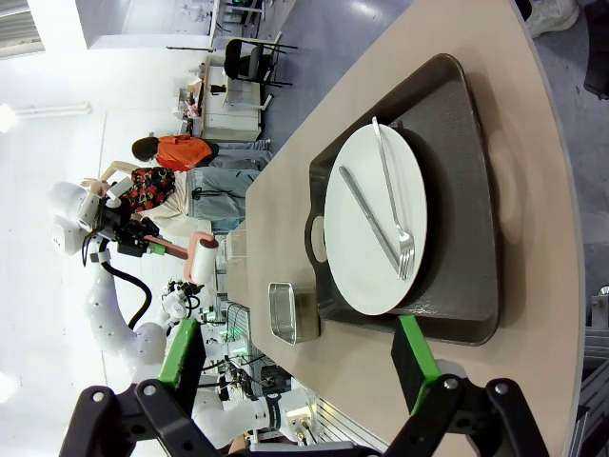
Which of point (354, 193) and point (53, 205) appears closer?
point (354, 193)

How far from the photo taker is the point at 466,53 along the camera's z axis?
30.7 centimetres

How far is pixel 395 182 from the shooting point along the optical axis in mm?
410

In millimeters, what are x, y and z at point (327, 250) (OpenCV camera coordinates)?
(37, 29, 577)

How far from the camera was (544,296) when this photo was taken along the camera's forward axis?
237mm

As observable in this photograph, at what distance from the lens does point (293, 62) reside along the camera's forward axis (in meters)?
3.24

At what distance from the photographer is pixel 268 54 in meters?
3.52

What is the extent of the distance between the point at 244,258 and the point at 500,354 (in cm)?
198.1

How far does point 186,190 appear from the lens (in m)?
1.84

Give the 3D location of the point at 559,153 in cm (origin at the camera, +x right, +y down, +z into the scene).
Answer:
(20.5, -6.5, 22.1)

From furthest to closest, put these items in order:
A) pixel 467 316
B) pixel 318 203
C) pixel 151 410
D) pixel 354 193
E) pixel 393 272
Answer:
pixel 318 203 → pixel 354 193 → pixel 393 272 → pixel 467 316 → pixel 151 410

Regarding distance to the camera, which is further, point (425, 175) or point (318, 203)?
point (318, 203)

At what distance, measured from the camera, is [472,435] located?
8.8cm

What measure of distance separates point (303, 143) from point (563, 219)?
0.60 m

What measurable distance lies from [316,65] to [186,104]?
8.280ft

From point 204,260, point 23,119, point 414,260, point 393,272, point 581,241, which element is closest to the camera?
point 581,241

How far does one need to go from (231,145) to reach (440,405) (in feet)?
14.39

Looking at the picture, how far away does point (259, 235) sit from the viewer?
1.12m

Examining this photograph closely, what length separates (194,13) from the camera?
4219mm

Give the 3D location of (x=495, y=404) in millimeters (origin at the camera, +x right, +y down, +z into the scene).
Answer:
(55, 50, 81)

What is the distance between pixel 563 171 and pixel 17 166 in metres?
5.63

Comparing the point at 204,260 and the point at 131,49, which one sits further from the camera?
the point at 131,49

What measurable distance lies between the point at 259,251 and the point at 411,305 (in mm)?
766
